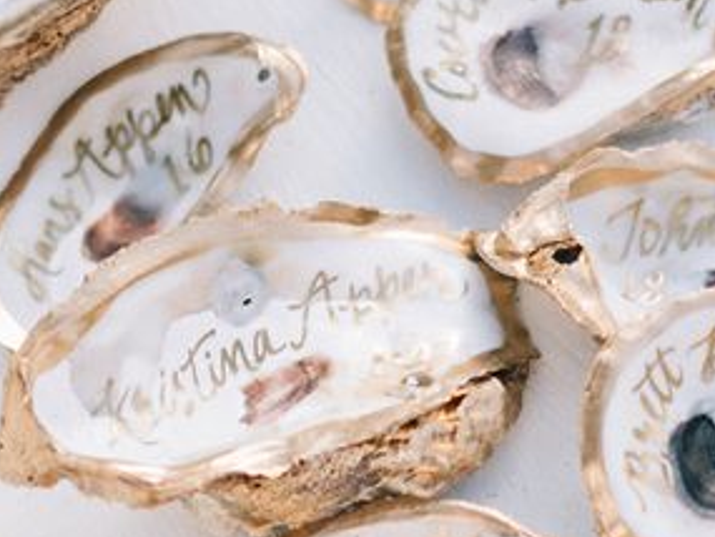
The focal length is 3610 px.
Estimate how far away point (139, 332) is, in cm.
62.4
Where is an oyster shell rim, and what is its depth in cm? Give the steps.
Position in the image: (264, 452)
Endpoints: (3, 417), (515, 292)
Size in the image = sqrt((515 - 3)**2 + (417 - 292)**2) = 527 px
Real size ~ 8.9 cm
Depth = focal length * real size / size in the image = 3610 * 8.9 / 527 = 61.0 cm
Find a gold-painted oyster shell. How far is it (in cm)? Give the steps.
Position in the image: (269, 367)
Endpoints: (3, 402), (525, 332)
Size in the image = sqrt((525 - 3)**2 + (402 - 332)**2) = 527 px
Real size ~ 9.1 cm
Depth = focal length * real size / size in the image = 3610 * 9.1 / 527 = 62.3 cm
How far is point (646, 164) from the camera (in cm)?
62.5
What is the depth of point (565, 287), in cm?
62.1
